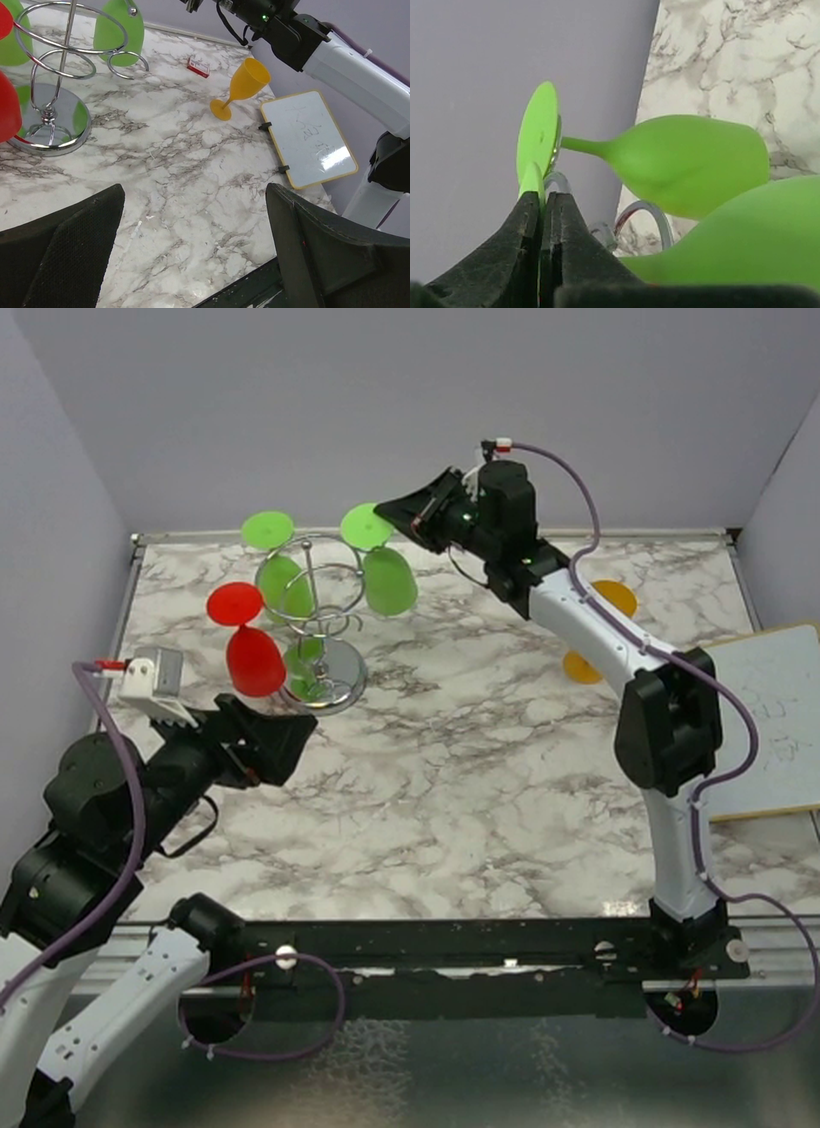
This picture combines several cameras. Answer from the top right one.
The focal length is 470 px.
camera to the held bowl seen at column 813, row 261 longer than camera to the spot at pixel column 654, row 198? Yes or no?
No.
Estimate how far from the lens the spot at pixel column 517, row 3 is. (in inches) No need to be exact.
24 inches.
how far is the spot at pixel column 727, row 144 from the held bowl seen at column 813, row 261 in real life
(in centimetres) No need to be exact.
18 centimetres.
